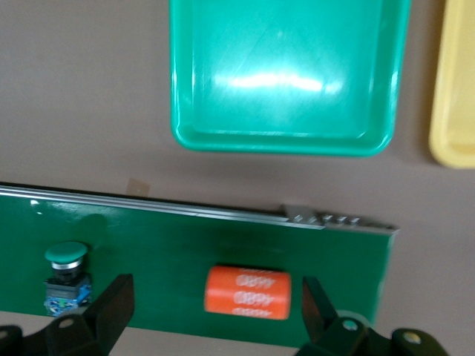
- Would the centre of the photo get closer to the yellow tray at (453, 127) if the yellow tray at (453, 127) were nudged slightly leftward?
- yes
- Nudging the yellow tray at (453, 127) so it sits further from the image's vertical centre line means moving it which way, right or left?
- right
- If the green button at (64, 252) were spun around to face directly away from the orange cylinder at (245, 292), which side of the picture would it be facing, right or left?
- left
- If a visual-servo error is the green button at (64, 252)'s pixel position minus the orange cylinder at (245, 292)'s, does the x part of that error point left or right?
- left
